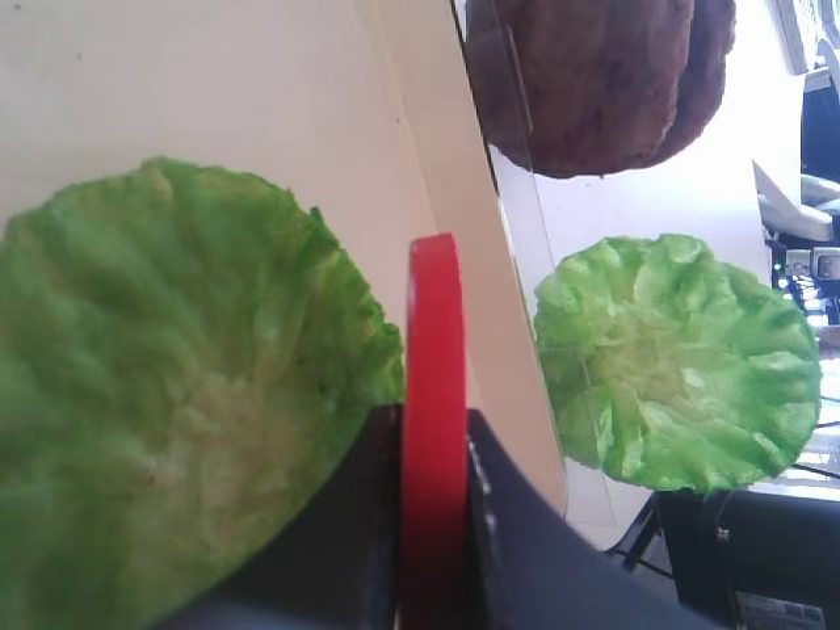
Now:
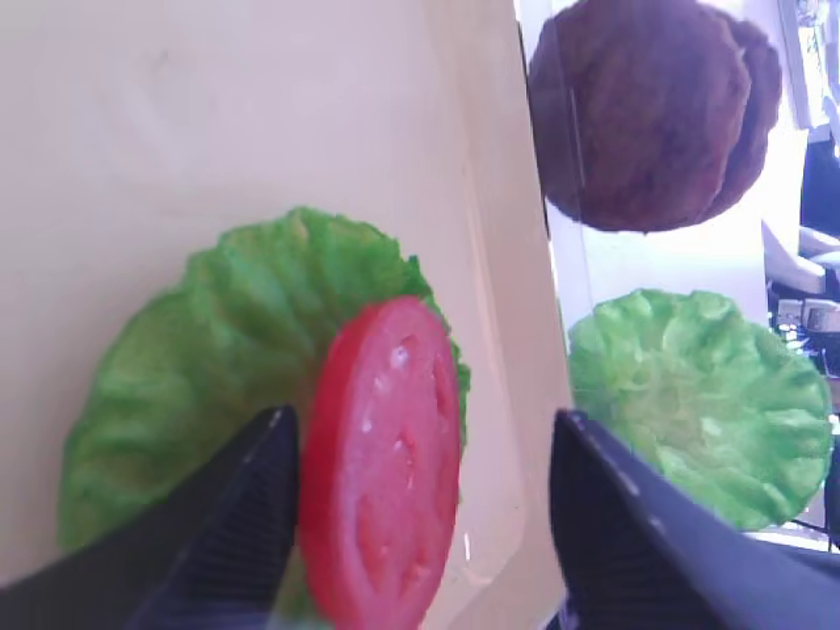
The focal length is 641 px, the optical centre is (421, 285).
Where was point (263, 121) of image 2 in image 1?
[129, 68]
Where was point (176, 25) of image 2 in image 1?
out of view
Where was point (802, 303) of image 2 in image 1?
[810, 252]
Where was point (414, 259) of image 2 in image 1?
[315, 210]
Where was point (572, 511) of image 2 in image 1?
on the gripper
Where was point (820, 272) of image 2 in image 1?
[827, 219]
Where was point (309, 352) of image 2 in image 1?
[189, 323]
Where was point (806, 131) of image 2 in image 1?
[803, 76]
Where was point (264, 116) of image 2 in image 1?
[130, 62]
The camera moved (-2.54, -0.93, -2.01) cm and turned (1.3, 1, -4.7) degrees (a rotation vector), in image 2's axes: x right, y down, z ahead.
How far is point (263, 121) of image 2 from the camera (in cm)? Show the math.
Match in image 1: (129, 68)
Lens distortion: small
With the camera's turn undone = (129, 68) rotated by (-1.3, -1, 4.7) degrees = (136, 59)
Disparity in x = 136 - 263 = -127 px
Pixels from centre = 136 - 421 = -285 px
Depth = (focal length * move right - pixels from centre * move ahead) / disparity = (641 * (-2.54) - (-285) * (-2.01)) / (-127) = (-1628.14 - 572.85) / (-127) = -2200.99 / (-127) = 17.3 cm
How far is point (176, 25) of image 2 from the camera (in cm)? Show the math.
Match in image 1: out of view, so can't triangulate
Depth by eye ≈ 15.6 cm
